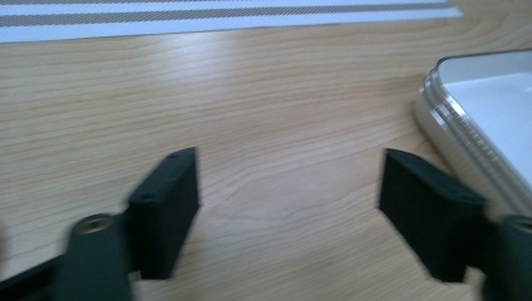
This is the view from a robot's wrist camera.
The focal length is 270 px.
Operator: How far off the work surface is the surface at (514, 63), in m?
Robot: 0.02
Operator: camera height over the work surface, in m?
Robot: 0.12
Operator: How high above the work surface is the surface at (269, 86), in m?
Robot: 0.00
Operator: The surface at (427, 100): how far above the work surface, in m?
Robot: 0.02
